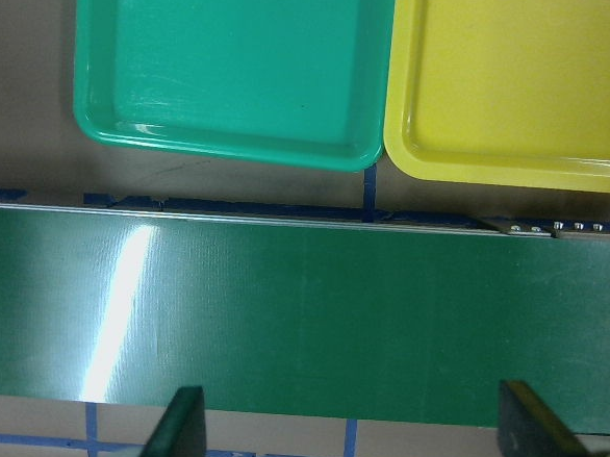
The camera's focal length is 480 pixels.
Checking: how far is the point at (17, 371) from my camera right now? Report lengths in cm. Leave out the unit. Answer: 37.5
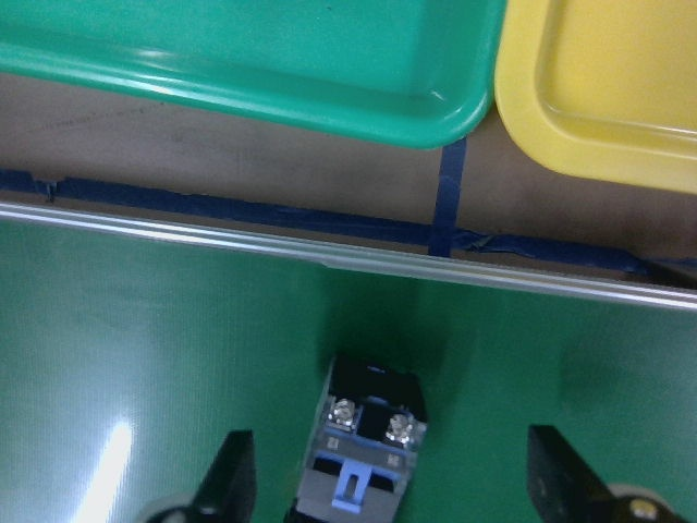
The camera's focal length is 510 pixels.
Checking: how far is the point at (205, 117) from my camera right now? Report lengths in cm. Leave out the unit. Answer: 22.1
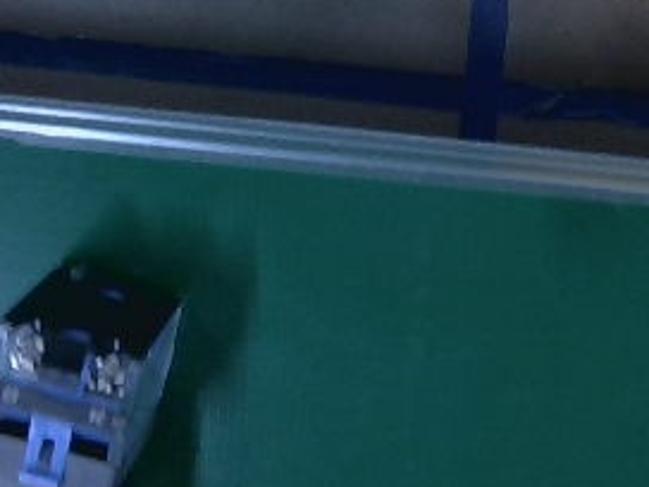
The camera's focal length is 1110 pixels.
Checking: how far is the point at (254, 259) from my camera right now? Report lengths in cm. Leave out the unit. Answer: 23.7
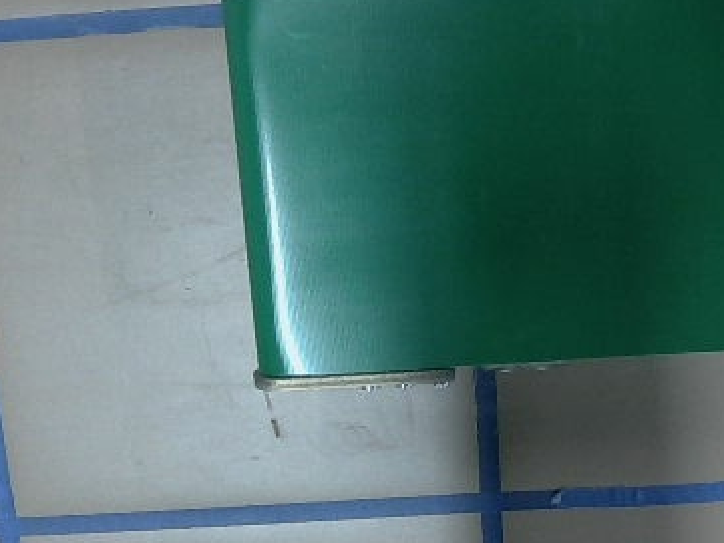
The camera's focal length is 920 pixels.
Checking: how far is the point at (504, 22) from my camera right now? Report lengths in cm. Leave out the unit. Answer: 34.0
